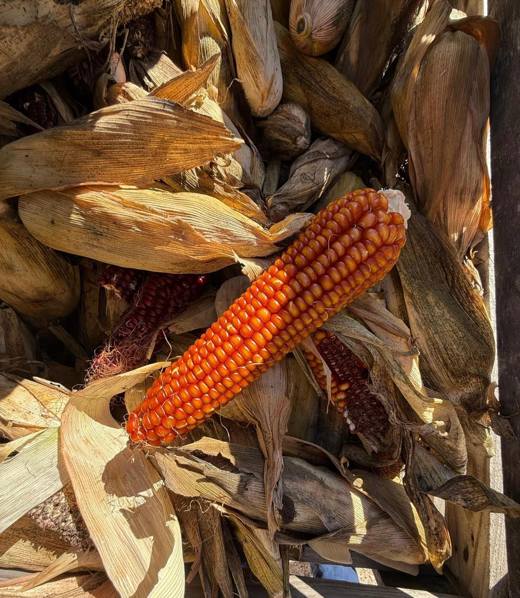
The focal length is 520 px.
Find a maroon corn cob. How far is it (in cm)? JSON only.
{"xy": [144, 318], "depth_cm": 34.3}
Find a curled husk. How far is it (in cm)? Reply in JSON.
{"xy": [447, 120], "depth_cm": 33.6}
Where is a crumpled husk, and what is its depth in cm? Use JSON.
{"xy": [150, 228], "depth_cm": 30.8}
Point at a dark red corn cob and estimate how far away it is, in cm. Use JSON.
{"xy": [274, 313], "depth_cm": 29.6}
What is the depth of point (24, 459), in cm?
29.9
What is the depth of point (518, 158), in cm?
32.3
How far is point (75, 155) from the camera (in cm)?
30.5
